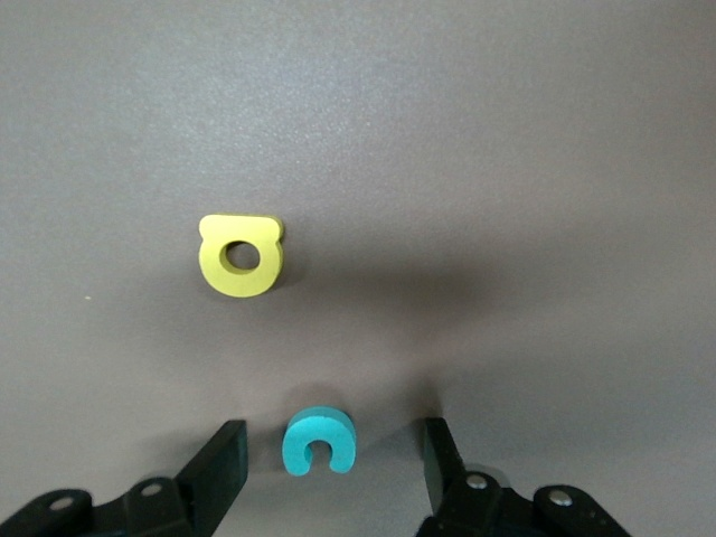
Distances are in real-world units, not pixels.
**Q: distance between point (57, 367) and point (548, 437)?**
0.169 m

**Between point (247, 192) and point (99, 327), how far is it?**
0.066 m

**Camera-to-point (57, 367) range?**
0.141 m

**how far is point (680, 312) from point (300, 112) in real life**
0.143 m

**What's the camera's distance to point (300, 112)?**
0.131 m

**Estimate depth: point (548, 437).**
0.153 m

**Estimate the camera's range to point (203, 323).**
0.141 m

